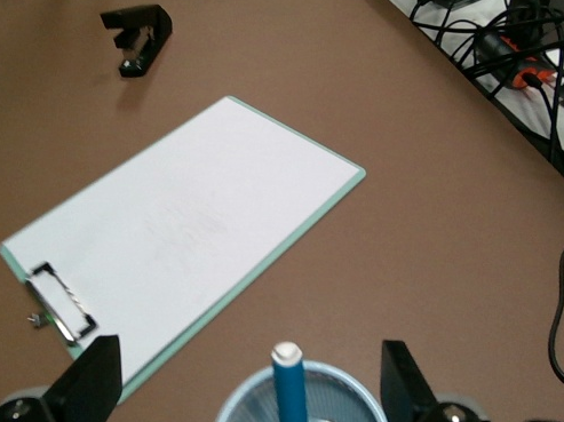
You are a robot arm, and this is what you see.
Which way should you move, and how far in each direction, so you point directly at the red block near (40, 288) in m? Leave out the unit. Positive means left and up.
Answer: no red block visible
